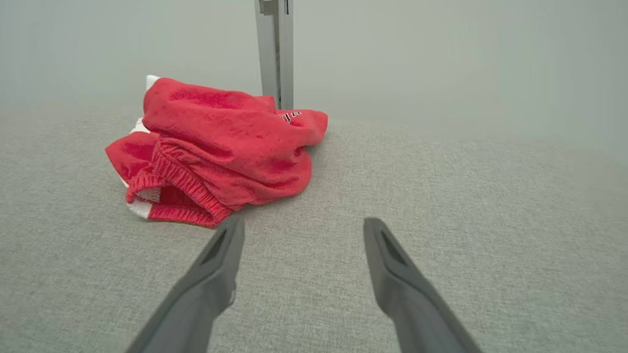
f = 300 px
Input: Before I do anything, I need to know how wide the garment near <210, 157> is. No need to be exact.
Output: 108 mm
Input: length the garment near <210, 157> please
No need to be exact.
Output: 170 mm
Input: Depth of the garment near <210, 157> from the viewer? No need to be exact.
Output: 214 mm
